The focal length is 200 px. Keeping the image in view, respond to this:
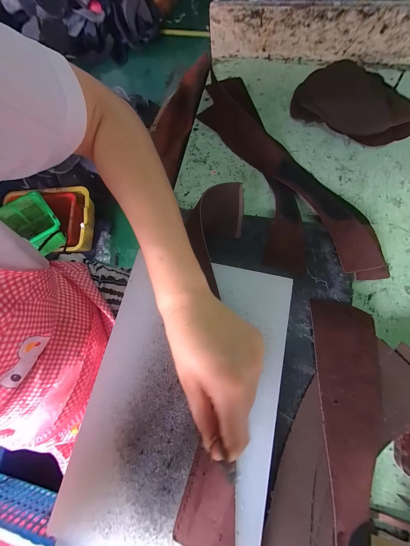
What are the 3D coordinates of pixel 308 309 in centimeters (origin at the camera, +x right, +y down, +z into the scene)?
(13.2, 4.6, 25.1)

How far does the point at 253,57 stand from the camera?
1.342 ft

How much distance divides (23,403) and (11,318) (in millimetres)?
165

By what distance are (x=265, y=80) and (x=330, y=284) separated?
42.4 cm

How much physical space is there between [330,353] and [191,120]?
0.454 meters

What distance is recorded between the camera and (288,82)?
0.383m

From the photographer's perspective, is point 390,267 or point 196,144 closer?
point 390,267

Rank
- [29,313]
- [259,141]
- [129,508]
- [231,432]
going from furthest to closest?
[259,141], [29,313], [129,508], [231,432]

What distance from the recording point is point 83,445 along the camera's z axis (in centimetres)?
20.6

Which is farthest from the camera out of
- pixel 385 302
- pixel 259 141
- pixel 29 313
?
pixel 259 141

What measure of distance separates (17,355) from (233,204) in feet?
1.037

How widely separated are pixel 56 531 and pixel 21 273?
0.835ft

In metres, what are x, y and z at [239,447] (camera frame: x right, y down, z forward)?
(0.024, 0.120, 0.136)

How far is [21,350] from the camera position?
0.225 meters

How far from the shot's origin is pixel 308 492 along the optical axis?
0.643ft

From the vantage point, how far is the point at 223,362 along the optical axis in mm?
138

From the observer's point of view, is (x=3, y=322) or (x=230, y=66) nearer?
(x=3, y=322)

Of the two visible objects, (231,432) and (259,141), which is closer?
(231,432)

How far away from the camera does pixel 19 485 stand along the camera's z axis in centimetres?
45.7

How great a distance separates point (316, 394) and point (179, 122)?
0.497 metres

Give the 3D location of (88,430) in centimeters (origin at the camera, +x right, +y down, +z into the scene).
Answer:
(-12.3, 16.7, 20.9)

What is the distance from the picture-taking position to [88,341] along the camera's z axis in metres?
0.326

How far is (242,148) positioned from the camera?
13.63 inches
